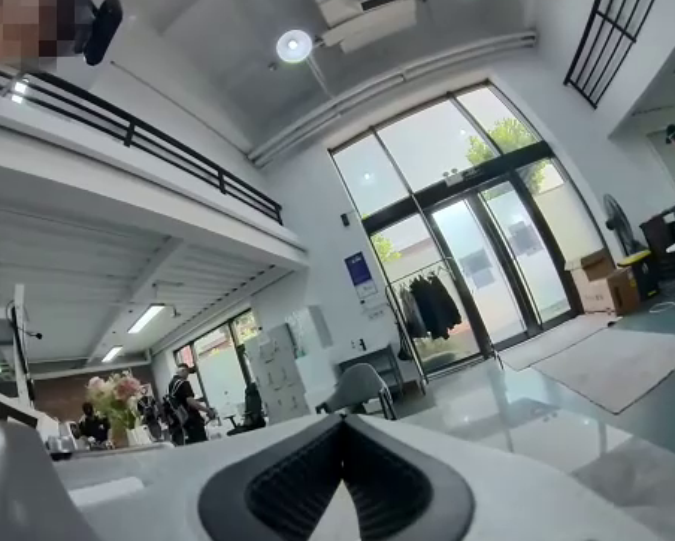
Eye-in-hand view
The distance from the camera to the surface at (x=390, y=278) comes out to 3.44 m.
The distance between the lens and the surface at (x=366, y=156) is 4.06 m.
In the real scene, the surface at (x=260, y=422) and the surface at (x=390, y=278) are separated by 3.25 m, point to point.
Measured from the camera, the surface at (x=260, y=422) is 3.21 m away.
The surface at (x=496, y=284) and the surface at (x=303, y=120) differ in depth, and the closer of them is the surface at (x=496, y=284).
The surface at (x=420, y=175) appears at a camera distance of 3.58 m.
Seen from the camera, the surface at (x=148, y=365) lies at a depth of 5.08 m.
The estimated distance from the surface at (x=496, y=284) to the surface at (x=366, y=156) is 3.13 m.
